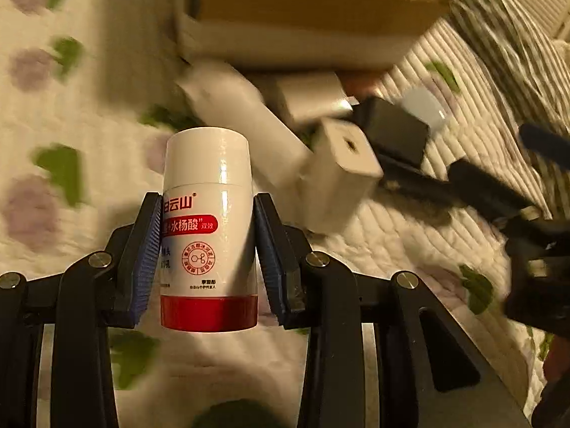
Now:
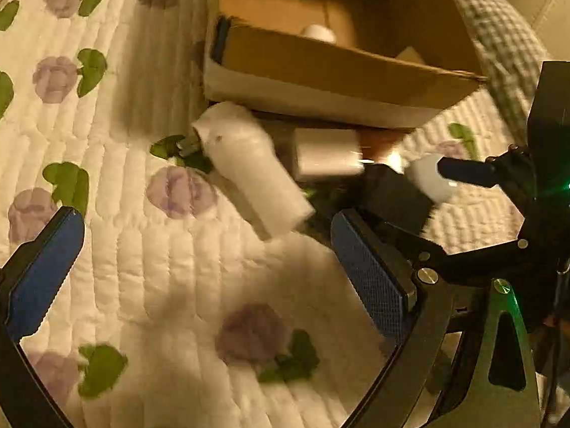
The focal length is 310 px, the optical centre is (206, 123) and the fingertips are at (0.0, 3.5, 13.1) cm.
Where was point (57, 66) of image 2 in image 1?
[31, 57]
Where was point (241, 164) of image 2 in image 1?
[233, 118]
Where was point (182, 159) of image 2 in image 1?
[172, 125]
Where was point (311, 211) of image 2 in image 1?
[308, 152]
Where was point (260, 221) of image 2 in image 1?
[260, 171]
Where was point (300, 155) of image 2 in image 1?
[288, 104]
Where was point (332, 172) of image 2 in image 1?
[322, 114]
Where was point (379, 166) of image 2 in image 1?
[367, 102]
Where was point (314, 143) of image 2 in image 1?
[299, 90]
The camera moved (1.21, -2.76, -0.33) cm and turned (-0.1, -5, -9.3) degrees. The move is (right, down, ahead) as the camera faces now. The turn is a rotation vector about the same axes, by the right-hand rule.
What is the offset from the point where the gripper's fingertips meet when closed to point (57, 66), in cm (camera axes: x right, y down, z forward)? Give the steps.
Match in image 1: (31, 57)
Lens distortion: too large to triangulate
Depth ~ 23.6 cm
Right of the camera ~ -12.6 cm
Down from the camera ~ -4.8 cm
Offset = (right, down, depth) - fingertips = (-12.6, -4.8, 23.6) - (0.0, 3.5, 13.1) = (-12.6, -8.3, 10.5) cm
Is that point where the fingertips would close? no
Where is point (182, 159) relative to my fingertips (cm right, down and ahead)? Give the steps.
Match in image 1: (172, 125)
Lens distortion: small
With the camera's turn undone = (172, 125) rotated by (0.1, 5, 9.3) degrees = (199, 121)
Parallax in y = 121 - 159 = -38 px
Pixels from centre = 121 - 123 = -2 px
Depth = (focal length * move down - pixels from centre * move ahead) / parallax = (310 * (-2.76) - (-2) * (-0.33)) / (-38) = (-855.6 - 0.66) / (-38) = -856.26 / (-38) = 22.5 cm
Right of the camera = (x - centre x) * depth / focal length = (182 - 206) * 22.5 / 310 = -1.7 cm
Down from the camera = (y - centre y) * depth / focal length = (159 - 123) * 22.5 / 310 = 2.6 cm
Offset = (right, down, depth) - fingertips = (-1.7, 2.6, 22.5) - (0.0, 3.5, 13.1) = (-1.7, -0.9, 9.4) cm
Is that point where the fingertips would close? no
